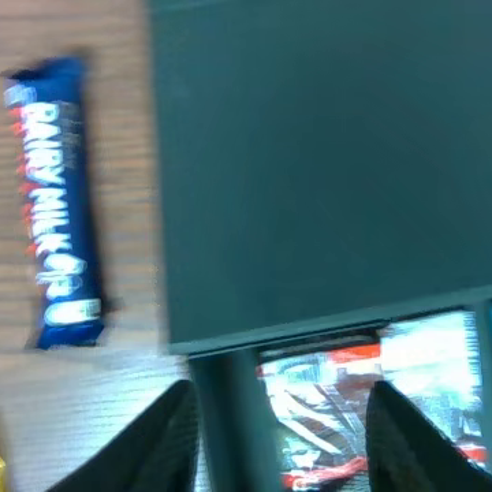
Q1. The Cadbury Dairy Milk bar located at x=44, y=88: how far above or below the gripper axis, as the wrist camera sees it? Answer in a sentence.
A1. To line the gripper up with the Cadbury Dairy Milk bar in its own frame, it must move 4.6 cm up.

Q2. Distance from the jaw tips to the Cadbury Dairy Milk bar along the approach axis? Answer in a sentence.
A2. The approach depth from the fingertips to the Cadbury Dairy Milk bar is about 16.2 cm.

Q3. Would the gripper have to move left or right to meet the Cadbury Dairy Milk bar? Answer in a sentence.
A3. To line up with the Cadbury Dairy Milk bar, the gripper must shift left.

